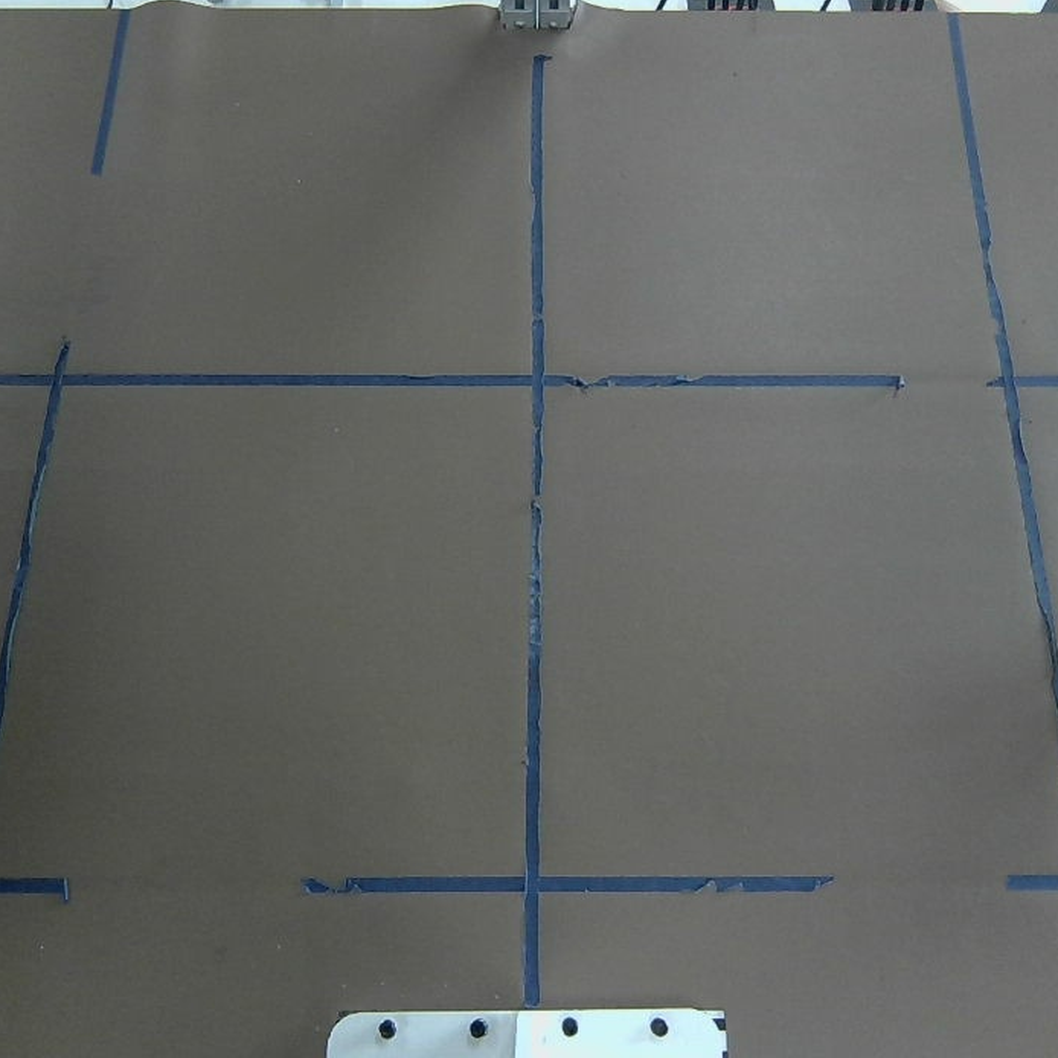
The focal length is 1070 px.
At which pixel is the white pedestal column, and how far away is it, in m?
(445, 1032), 0.708 m
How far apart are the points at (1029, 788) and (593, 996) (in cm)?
35.2
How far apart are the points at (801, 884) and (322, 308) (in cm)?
60.5
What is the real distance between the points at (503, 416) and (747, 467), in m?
0.205
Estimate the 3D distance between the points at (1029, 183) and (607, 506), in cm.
50.4
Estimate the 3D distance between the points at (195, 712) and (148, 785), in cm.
6.0
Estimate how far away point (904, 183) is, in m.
0.974
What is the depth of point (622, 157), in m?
0.980
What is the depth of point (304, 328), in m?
0.918
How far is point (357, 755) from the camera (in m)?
0.789
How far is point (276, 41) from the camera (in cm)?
102.6
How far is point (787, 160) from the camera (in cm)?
98.0
